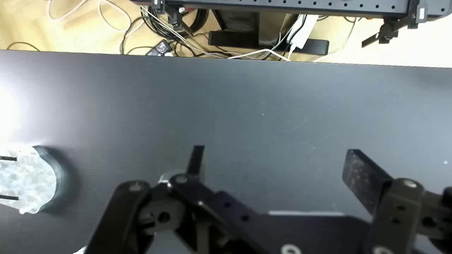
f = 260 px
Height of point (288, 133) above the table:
0 mm
